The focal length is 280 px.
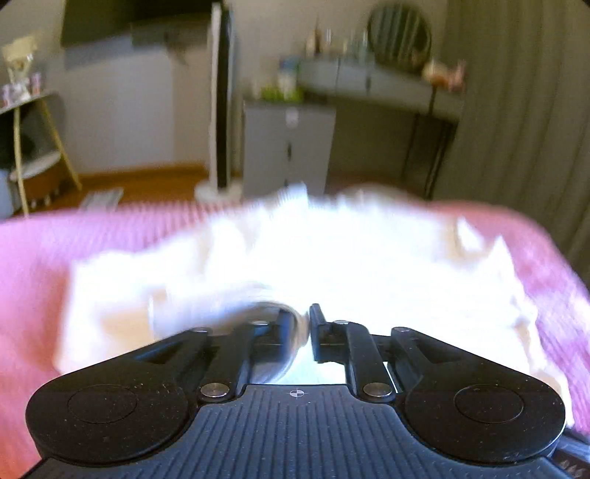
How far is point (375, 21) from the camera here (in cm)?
112.2

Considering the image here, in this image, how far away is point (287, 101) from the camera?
111.4 cm

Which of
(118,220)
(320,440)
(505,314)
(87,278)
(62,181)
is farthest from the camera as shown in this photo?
(62,181)

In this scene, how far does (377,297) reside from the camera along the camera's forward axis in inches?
10.48

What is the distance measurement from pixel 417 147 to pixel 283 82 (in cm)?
98.1

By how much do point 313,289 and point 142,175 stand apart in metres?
1.687

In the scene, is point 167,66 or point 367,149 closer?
point 167,66

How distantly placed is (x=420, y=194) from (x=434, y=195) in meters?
0.167

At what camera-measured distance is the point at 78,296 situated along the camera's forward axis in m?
0.198

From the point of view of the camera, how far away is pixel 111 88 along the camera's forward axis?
115.9cm

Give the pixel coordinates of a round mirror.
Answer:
(400,34)

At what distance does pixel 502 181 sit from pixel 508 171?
2.24 inches

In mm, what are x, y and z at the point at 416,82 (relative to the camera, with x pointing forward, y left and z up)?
(1089, -590, 792)

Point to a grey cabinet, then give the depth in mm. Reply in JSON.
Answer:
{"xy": [288, 143], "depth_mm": 1183}

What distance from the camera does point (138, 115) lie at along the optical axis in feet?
4.316

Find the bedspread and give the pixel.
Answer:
[33,265]

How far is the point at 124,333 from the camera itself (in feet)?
0.597

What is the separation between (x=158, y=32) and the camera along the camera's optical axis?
1.047 meters

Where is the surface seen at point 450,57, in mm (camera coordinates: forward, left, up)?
(1190, -931, 1132)

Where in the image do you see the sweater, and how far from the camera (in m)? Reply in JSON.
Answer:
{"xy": [369, 257], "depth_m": 0.310}

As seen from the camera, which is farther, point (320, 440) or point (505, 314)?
point (505, 314)
